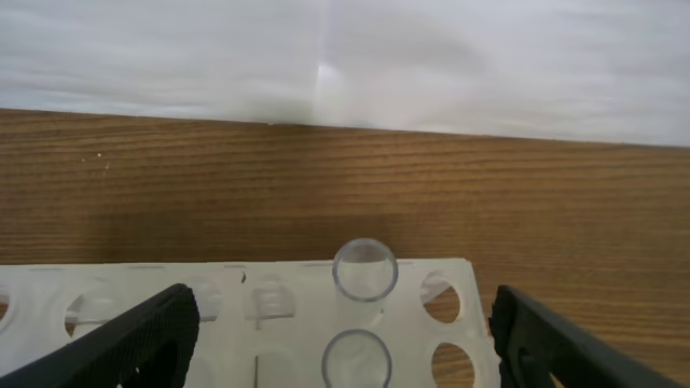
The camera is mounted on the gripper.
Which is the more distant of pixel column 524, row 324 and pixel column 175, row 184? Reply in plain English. Comparing pixel column 524, row 324 with pixel column 175, row 184, the object at greater depth is pixel column 175, row 184.
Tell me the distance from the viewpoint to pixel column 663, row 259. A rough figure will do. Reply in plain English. Pixel column 663, row 259 appears at a camera distance of 26 cm.
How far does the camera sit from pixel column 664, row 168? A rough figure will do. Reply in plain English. Pixel column 664, row 168 appears at a camera distance of 31 cm.
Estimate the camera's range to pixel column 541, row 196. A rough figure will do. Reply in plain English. The z-distance from the camera to pixel column 541, row 196 is 28 cm.
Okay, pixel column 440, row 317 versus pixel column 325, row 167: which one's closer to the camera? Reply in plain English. From the camera's viewpoint, the closer of pixel column 440, row 317 and pixel column 325, row 167 is pixel column 440, row 317.
